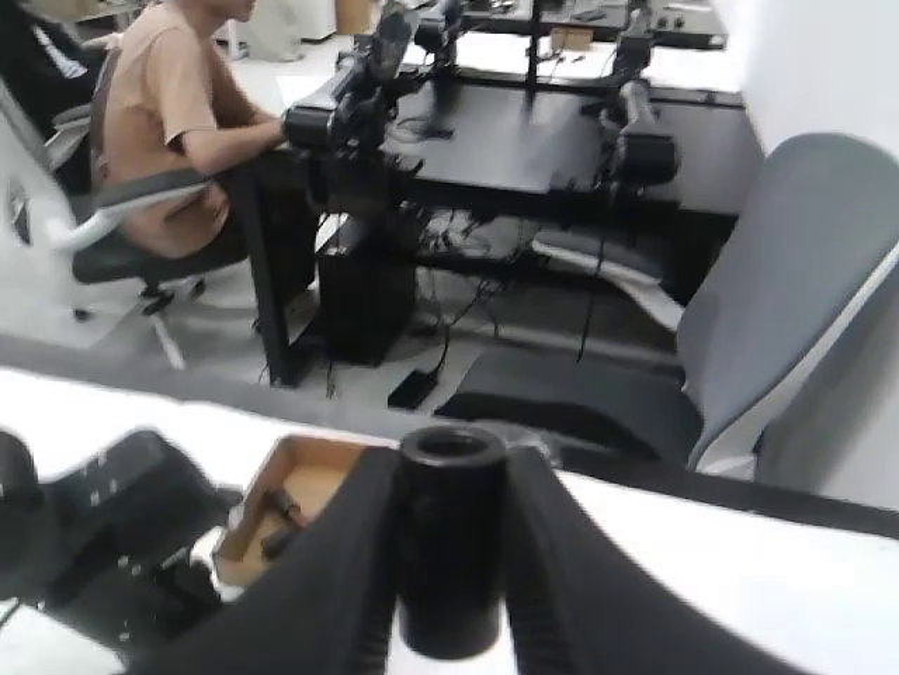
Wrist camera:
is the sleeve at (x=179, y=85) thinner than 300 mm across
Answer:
Yep.
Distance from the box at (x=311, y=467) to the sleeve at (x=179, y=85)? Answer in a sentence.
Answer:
The box at (x=311, y=467) lies at a distance from the sleeve at (x=179, y=85) of about 1087 mm.
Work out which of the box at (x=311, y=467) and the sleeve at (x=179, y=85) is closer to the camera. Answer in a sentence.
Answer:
In the comparison between the box at (x=311, y=467) and the sleeve at (x=179, y=85), the closer to the camera is the box.
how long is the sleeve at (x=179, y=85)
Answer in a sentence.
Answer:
Taking its longest dimension, the sleeve at (x=179, y=85) measures about 221 mm.
